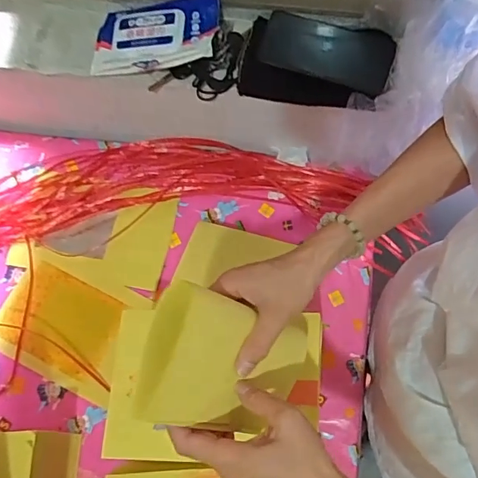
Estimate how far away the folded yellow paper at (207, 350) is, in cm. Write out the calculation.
Opposite edges: (147, 333), (301, 373)
True span ≈ 13.6 cm
Span in pixels = √((301 − 147)² + (373 − 333)²) = 159 px
Focal length ≈ 450 px
Distance = focal length × true span / span in pixels = 450 × 13.6 / 159 = 38.5 cm
